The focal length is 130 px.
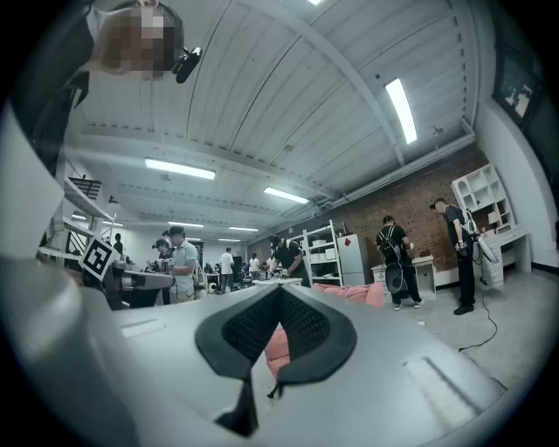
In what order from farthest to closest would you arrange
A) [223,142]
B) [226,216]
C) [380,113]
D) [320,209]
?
[226,216]
[320,209]
[223,142]
[380,113]

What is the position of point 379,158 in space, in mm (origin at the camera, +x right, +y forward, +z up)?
(2035, 2250, 1274)

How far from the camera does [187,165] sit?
1703mm

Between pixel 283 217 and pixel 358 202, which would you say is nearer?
pixel 358 202

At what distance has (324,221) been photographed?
4.115m

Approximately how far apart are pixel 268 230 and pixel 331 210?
2837 mm

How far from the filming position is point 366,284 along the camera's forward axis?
7.744 feet

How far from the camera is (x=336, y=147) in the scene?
6.738ft

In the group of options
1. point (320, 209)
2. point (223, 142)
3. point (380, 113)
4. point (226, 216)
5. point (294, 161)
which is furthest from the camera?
point (226, 216)

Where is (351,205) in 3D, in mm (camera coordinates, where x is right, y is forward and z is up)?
(1925, 3415, 375)

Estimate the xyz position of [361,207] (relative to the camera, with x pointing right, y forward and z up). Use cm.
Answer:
(208.9, 318.8, 31.1)

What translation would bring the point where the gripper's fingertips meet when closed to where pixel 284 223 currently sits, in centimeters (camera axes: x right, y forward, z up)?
(7.9, 529.0, -14.9)

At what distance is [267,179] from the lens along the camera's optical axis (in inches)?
112.60

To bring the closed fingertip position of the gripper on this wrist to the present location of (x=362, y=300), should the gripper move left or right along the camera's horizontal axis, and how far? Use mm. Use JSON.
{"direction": "right", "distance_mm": 592}

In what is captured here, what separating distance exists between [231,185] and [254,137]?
1.441 metres

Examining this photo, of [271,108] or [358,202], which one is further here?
[358,202]

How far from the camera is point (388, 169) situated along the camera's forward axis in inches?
101.22

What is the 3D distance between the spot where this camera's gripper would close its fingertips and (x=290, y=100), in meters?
1.933

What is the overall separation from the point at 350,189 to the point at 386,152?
1.475 meters

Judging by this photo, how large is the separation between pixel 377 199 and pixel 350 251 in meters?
1.490

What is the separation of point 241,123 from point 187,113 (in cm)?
76.1

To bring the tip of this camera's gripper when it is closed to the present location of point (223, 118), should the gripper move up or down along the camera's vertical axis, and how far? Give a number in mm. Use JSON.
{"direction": "up", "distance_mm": 1408}

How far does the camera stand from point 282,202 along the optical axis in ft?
13.238

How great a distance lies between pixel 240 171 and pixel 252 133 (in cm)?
90.7

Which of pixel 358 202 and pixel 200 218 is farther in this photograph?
pixel 200 218

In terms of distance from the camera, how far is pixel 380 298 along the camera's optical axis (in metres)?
0.663

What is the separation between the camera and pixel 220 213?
14.284ft
